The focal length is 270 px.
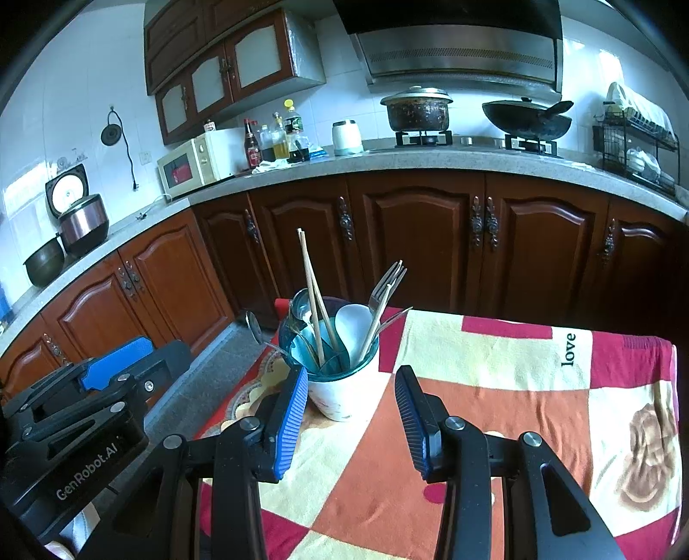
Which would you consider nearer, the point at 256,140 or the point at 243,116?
the point at 256,140

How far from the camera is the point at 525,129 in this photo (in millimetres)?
559

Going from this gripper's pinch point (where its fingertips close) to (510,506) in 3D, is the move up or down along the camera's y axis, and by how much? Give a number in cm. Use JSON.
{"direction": "down", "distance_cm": 2.6}

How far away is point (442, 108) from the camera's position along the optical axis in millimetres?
652

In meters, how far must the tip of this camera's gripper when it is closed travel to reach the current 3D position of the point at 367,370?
0.171

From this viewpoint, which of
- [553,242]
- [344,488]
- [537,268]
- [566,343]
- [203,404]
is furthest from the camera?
[203,404]

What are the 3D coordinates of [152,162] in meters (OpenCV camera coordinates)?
(-1.233, -0.912, 1.156)

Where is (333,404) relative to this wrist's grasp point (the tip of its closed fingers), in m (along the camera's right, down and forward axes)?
(-0.017, 0.086, 0.187)

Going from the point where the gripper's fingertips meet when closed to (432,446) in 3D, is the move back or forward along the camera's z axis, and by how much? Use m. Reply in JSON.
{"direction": "back", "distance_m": 0.055}

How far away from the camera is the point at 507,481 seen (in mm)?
62

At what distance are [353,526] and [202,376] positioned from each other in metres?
1.206

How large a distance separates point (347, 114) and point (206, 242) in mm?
931

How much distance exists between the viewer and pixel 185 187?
1.190m

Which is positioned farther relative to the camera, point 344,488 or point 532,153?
point 532,153

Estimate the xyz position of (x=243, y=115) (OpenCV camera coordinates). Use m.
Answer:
(-0.625, -1.155, 1.216)

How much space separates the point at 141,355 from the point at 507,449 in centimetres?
20.4

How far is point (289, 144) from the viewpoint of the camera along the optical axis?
96.9 cm

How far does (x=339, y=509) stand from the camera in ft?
0.811

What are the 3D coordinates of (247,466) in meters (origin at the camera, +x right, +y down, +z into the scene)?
(-0.028, 0.045, 0.061)

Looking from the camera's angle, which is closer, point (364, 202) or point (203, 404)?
point (364, 202)

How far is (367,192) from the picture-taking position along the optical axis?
73.0 cm

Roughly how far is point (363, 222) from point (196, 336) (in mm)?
985

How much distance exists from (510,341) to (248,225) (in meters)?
0.963

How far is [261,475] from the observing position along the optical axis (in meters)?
0.064

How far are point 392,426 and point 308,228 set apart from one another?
0.731 meters

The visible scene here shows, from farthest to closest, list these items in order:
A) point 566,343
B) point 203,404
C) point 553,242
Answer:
point 203,404 > point 553,242 > point 566,343

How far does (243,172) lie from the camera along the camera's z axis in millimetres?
1235
